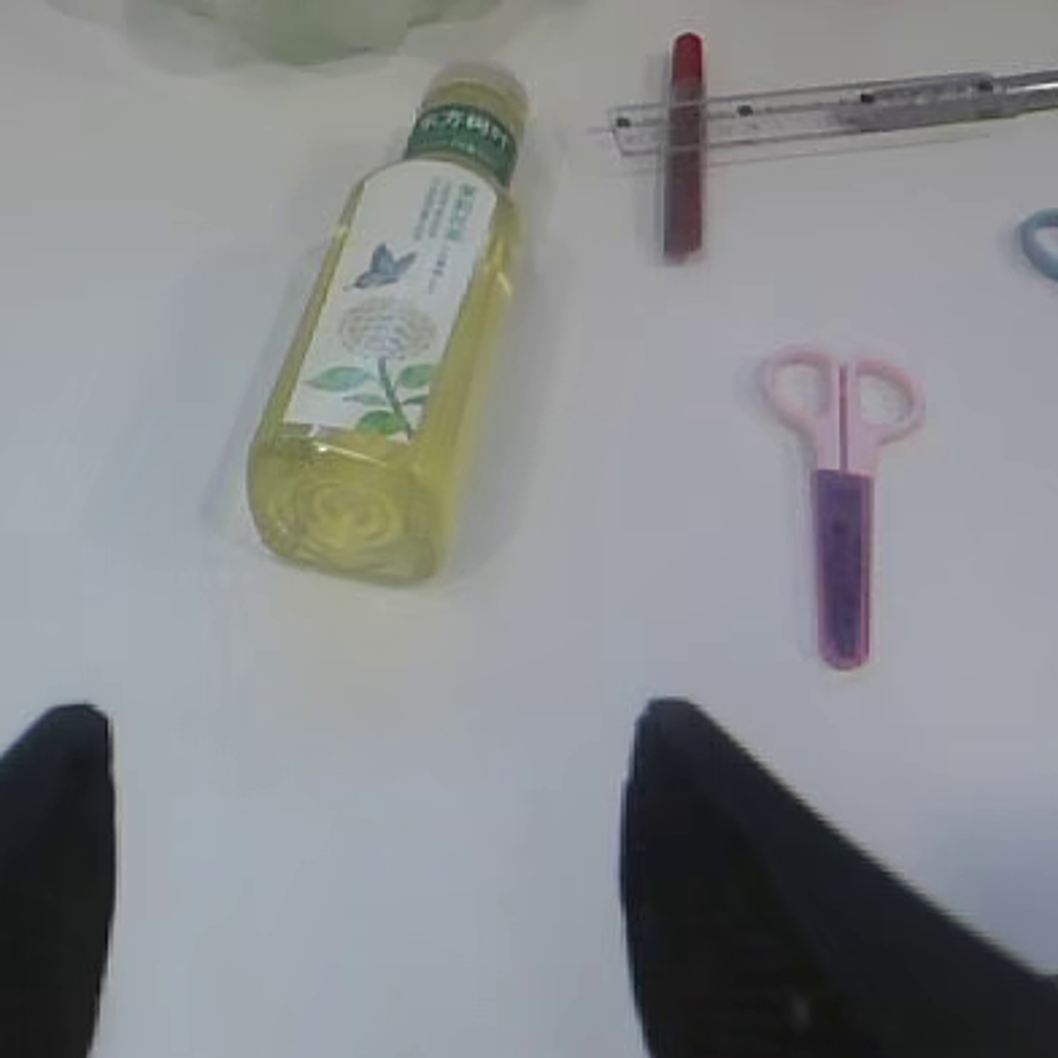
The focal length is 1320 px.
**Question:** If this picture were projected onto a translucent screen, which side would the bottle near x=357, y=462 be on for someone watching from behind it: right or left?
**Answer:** Right

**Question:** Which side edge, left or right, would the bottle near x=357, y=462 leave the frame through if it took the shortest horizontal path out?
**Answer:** Left

